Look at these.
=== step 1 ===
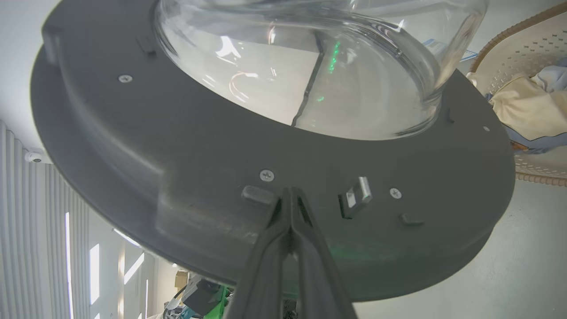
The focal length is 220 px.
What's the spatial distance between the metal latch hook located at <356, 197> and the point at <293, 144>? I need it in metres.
0.042 m.

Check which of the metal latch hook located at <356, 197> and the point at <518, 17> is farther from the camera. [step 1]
The point at <518, 17>.

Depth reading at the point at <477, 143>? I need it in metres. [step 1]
0.167 m.

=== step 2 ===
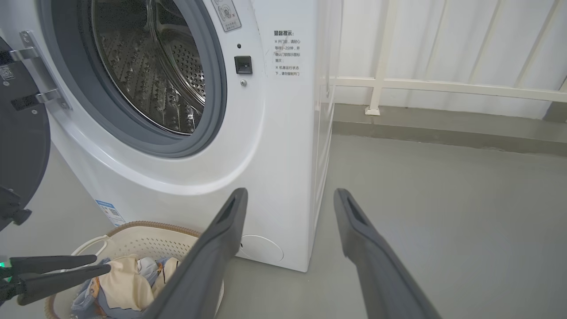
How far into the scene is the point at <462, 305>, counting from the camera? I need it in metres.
0.418 m.

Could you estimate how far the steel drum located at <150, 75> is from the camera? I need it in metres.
0.568 m.

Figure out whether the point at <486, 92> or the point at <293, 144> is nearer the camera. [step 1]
The point at <293, 144>.

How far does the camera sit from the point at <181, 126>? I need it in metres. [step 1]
0.105 m.

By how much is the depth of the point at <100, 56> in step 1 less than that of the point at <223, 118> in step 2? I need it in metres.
0.215 m.

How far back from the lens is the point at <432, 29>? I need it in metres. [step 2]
0.843 m.

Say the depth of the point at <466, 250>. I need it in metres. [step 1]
0.119 m.

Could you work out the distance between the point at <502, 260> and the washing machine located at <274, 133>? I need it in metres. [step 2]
0.624 m.

